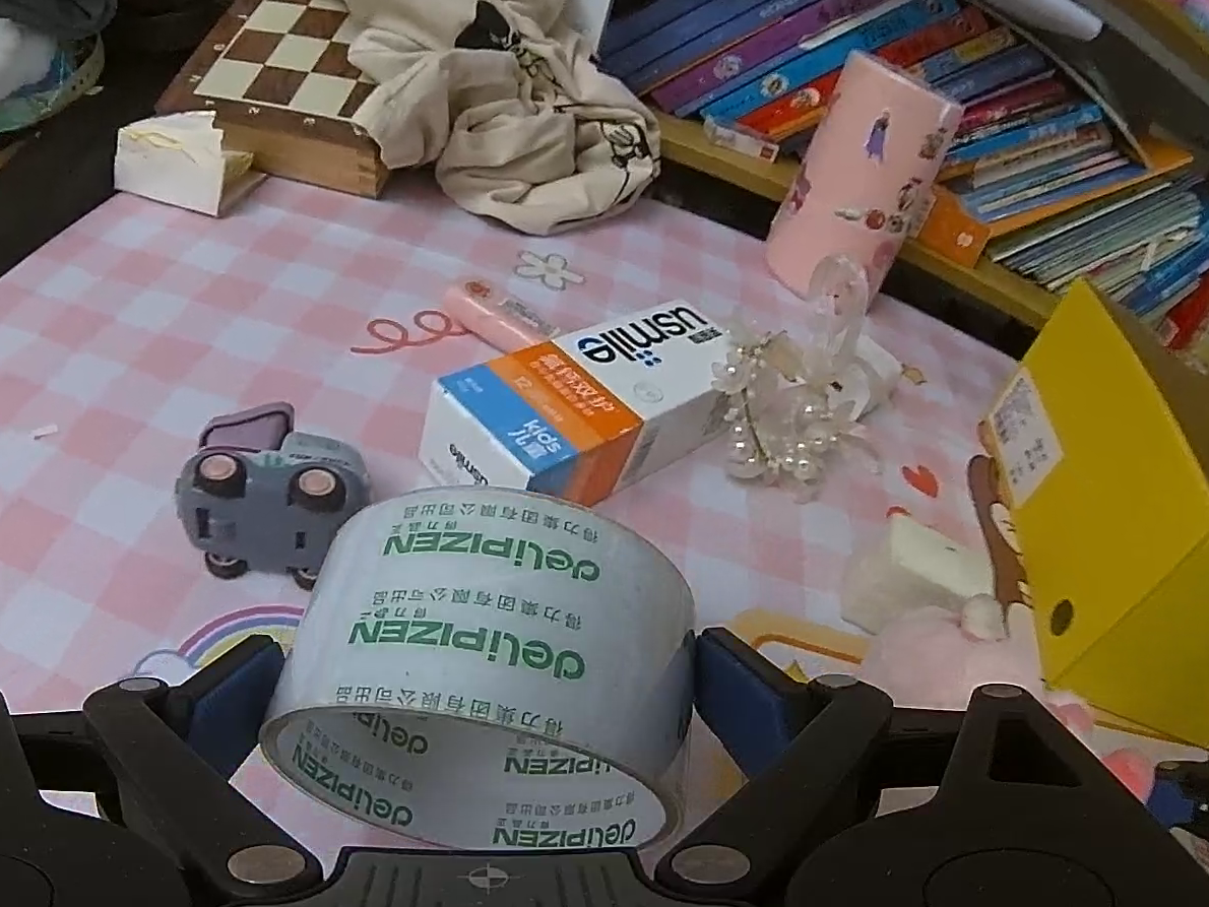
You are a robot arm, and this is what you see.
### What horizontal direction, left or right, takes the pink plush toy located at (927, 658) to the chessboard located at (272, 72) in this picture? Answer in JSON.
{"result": "left"}

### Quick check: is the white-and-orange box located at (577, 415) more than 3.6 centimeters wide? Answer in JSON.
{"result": true}

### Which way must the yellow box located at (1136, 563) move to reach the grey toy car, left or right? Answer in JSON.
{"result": "left"}

